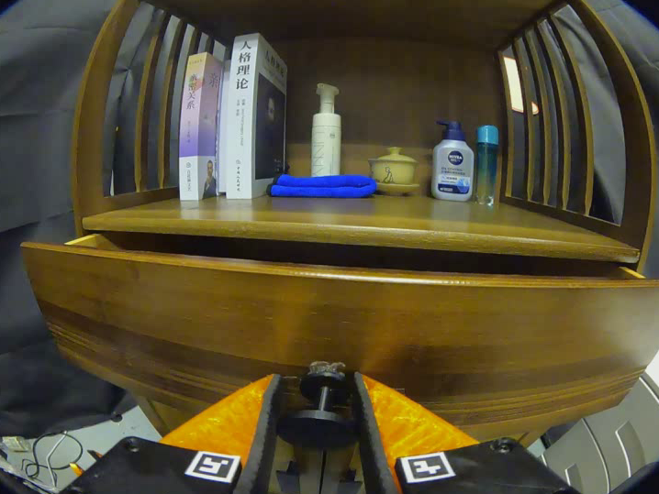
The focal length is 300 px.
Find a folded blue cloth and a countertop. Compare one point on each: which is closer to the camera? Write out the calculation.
Folded blue cloth: at (323, 186), depth ≈ 37.3 cm
Countertop: at (363, 226), depth ≈ 19.4 cm
Comparison: 19.4 < 37.3
Closer: countertop
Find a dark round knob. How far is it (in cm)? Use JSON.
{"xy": [318, 419], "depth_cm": 10.2}
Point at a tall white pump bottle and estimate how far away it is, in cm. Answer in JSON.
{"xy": [326, 135], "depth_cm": 39.9}
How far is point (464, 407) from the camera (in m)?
0.135
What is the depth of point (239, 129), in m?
0.324
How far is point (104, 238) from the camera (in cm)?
24.2
